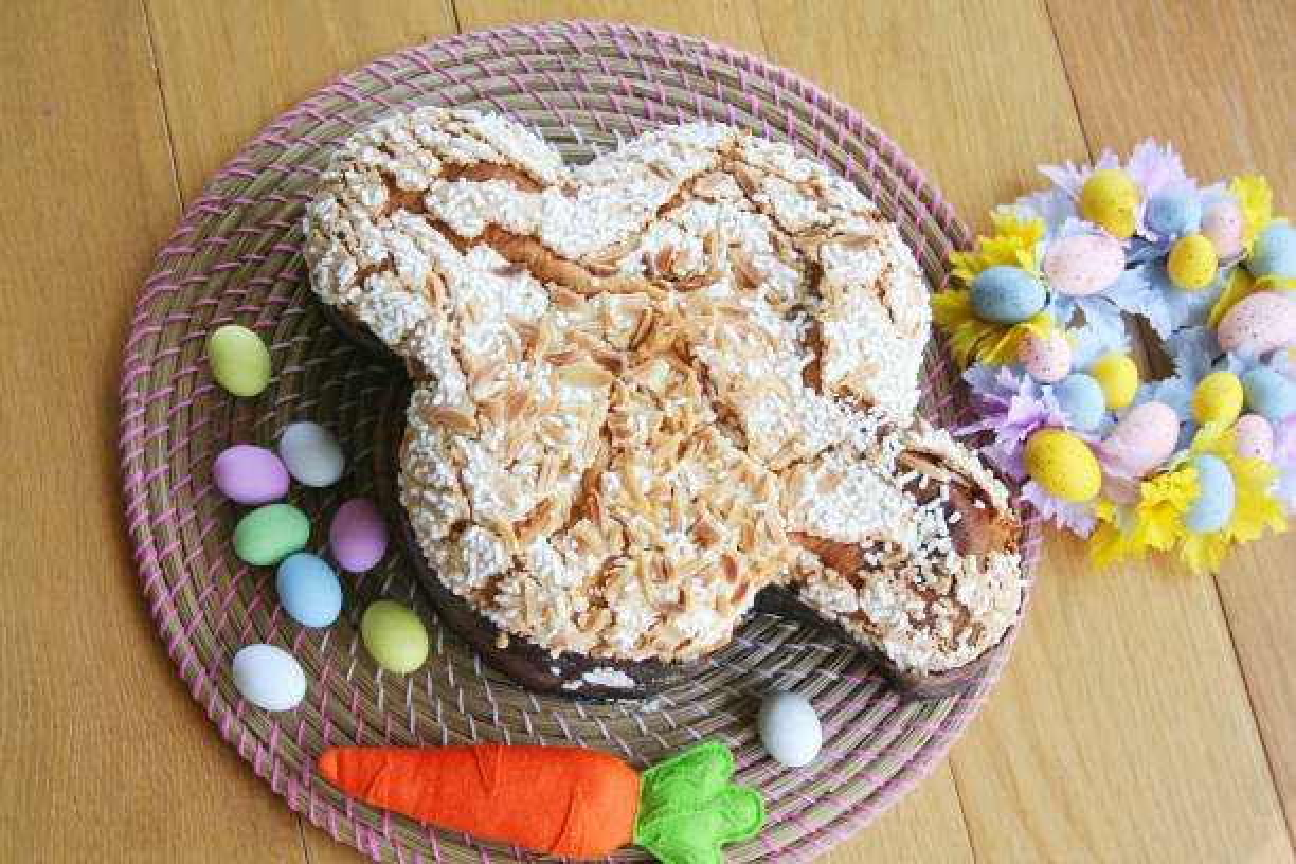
which of the speckled mini egg at (1083, 263) and the easter cake at (661, 401) does the camera see from farther away

The speckled mini egg.

What is the distance between the camera and the yellow daisy at (960, 303)? A rough figure will do.

707 millimetres.

Estimate how far the spot at pixel (162, 244) lies from the orange felt carrot body at (502, 790) in the physical scene. A rough figure will do.

254 millimetres.

